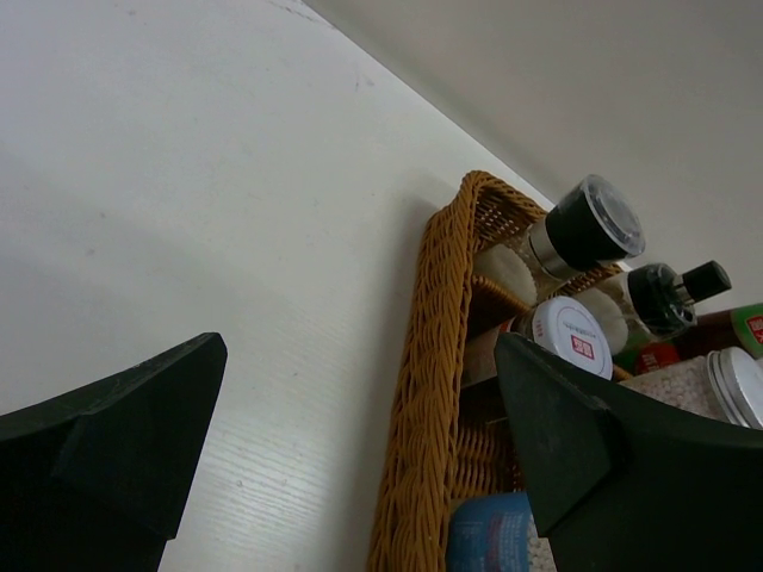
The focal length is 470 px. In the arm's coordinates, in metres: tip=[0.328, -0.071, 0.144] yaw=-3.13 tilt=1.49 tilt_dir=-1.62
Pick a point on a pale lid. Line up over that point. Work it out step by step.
Pale lid: pixel (565, 328)
Going straight down, the gripper lands at: (219, 441)
Gap right in the picture ≈ 0.160 m
Gap up in the picture ≈ 0.067 m
Picture right, in the arm's axes = (cos(yaw), sin(yaw)) = (cos(-3.13), sin(-3.13)) = (-1.000, -0.012)
Picture up, in the arm's axes = (-sin(yaw), cos(yaw)) = (0.012, -1.000)
Move = gap right * picture right + gap up * picture up = 0.160 * (-1.000, -0.012) + 0.067 * (0.012, -1.000) = (-0.159, -0.069) m
Goal = tip + move = (0.328, -0.071) + (-0.159, -0.069) = (0.169, -0.140) m
Distance to move = sqrt((-0.159)^2 + (-0.069)^2) = 0.173 m
Lined up to begin with (within 0.02 m)? 0.173 >= 0.02, so no
